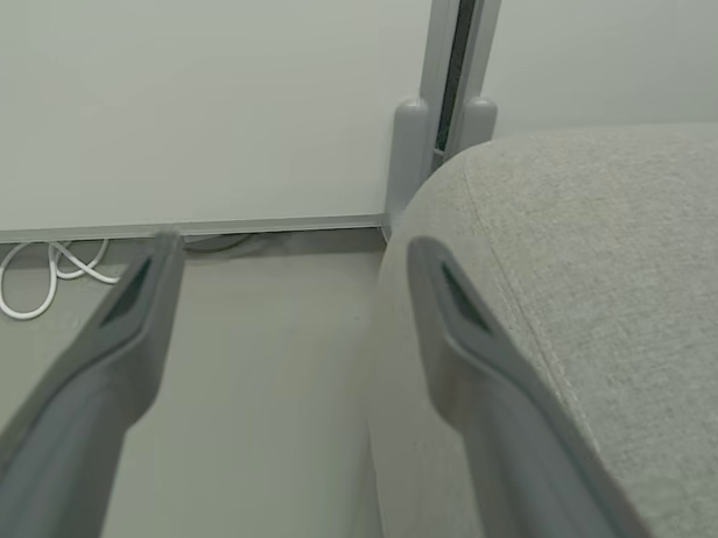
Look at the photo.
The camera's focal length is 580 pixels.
**Compare the depth of the point at <77, 263> and the point at <43, 124>; which is closer to the camera? Reply in plain English.**
From the camera's viewpoint, the closer of the point at <77, 263> and the point at <43, 124> is the point at <43, 124>.

**Compute the norm of the vector from the point at <43, 124> to the point at <77, 263>. [centimeters] Round it. Reply in plain English.**
The direct distance between the point at <43, 124> and the point at <77, 263> works out to 22 centimetres.

**The point at <331, 213> is how far from the camera in centimeters? Round it. Reply in plain English.**
The camera is separated from the point at <331, 213> by 74 centimetres.

**For the point at <184, 479> and the point at <470, 207>, which is farther from the camera? Reply in plain English.**
Comparing the point at <470, 207> and the point at <184, 479>, the more distant object is the point at <184, 479>.

